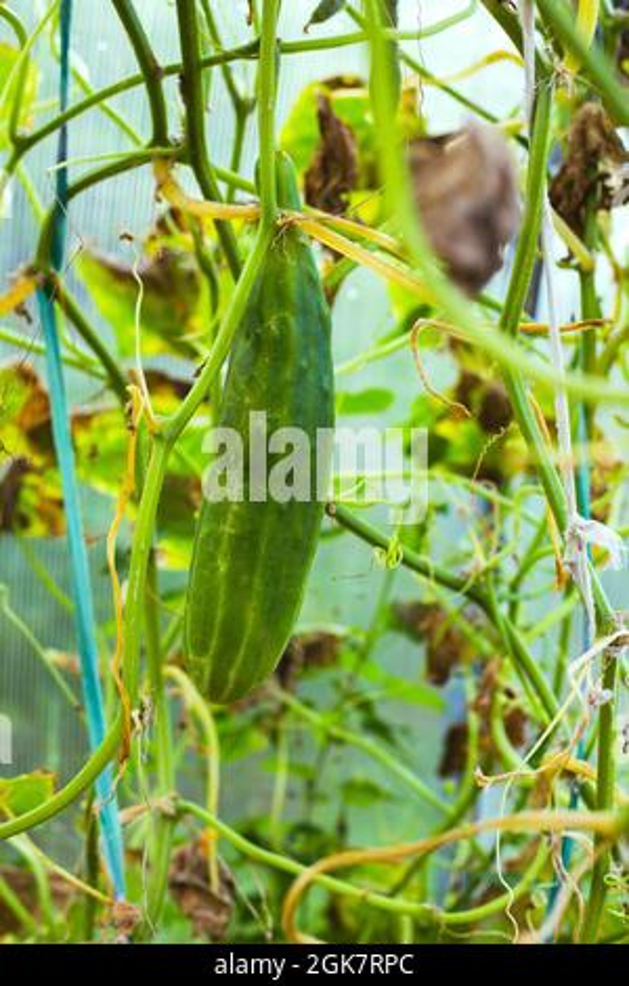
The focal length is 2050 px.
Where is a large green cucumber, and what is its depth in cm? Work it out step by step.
Location: (269, 529)
Edge pixels: (231, 701), (290, 164)
Span in pixels = √((290 - 231)² + (701 - 164)²) = 540 px
True span ≈ 21.7 cm
Depth = focal length × true span / span in pixels = 2050 × 21.7 / 540 = 82.4 cm
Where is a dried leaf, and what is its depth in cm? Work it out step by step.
Location: (466, 200)
Edge pixels: (458, 133), (479, 290)
Span in pixels = √((479 - 458)² + (290 - 133)²) = 158 px
True span ≈ 5.4 cm
Depth = focal length × true span / span in pixels = 2050 × 5.4 / 158 = 70.1 cm
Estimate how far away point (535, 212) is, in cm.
78.9
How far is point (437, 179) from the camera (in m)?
0.70
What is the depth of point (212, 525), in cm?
83.0
